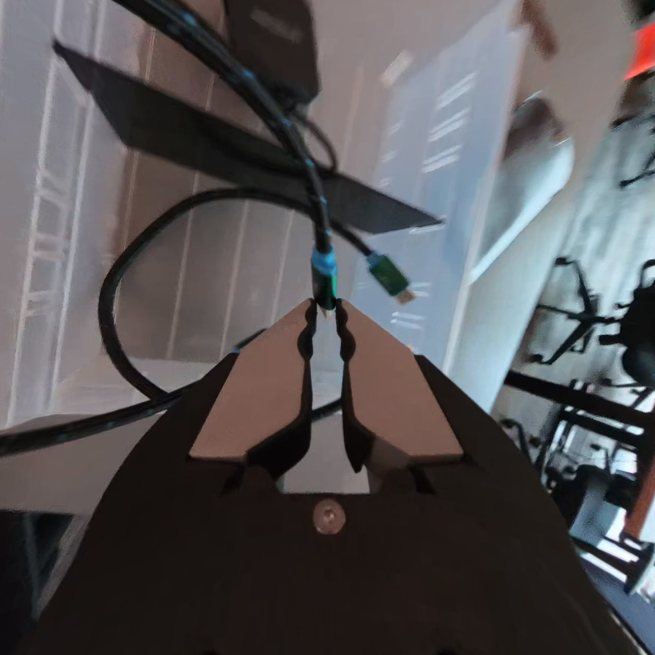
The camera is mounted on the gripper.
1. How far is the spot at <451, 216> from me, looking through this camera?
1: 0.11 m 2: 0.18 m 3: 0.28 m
2
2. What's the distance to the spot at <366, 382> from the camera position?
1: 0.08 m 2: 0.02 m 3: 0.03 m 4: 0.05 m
1
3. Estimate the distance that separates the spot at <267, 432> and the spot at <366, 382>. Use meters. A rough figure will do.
0.03 m
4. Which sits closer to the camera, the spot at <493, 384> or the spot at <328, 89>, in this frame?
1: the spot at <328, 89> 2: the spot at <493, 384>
1
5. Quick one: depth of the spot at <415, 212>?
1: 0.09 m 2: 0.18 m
2
